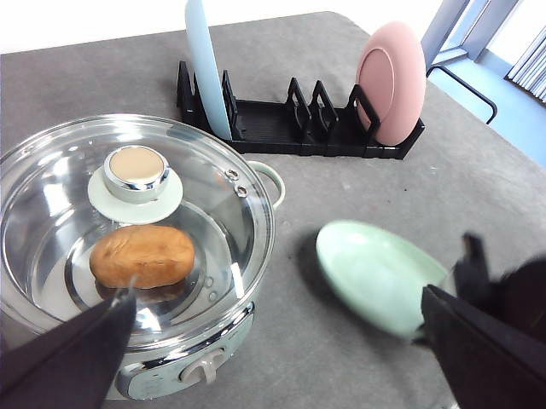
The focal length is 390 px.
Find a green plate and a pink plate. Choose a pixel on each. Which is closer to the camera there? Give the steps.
Green plate: pixel (374, 268), depth ≈ 54.6 cm
Pink plate: pixel (391, 78), depth ≈ 60.6 cm
Comparison: 54.6 < 60.6
Closer to the camera: green plate
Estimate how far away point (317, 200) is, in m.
0.607
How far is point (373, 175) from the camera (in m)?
0.681
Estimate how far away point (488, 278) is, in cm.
35.0
